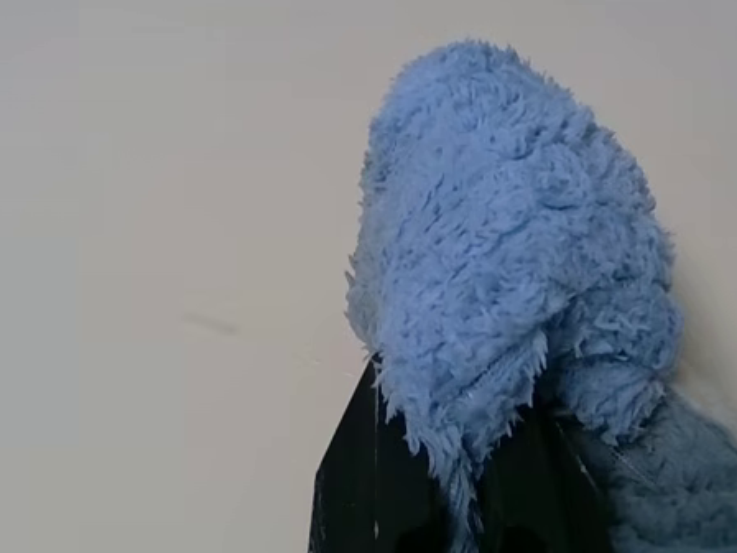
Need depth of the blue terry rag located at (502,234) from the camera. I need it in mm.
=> 89 mm
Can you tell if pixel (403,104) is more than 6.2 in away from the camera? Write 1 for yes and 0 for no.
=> 0
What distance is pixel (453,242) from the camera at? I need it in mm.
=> 92 mm
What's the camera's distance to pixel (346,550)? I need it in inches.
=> 2.8 in
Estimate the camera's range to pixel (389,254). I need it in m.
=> 0.101 m
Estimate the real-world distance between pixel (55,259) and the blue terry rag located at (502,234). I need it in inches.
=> 6.6 in
